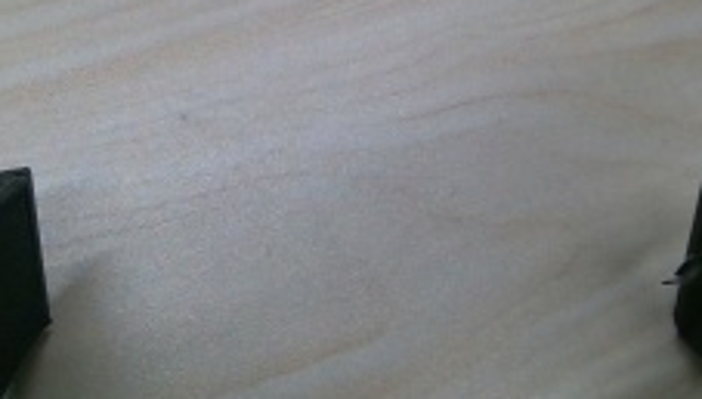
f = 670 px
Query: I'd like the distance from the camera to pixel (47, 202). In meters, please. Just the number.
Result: 0.103
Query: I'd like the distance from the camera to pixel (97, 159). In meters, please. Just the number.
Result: 0.106
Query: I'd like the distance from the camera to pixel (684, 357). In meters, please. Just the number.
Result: 0.100
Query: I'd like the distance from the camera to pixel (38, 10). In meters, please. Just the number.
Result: 0.117
